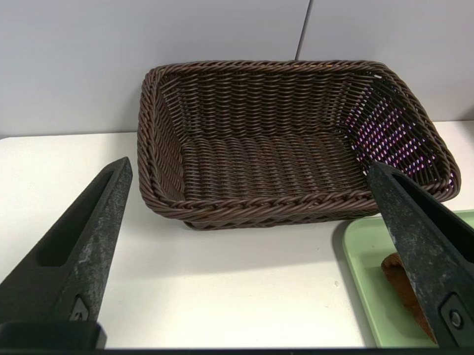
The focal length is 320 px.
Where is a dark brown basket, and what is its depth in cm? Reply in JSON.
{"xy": [265, 133], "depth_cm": 43.0}
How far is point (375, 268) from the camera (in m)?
0.333
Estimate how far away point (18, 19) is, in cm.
30.8
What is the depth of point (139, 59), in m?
0.356
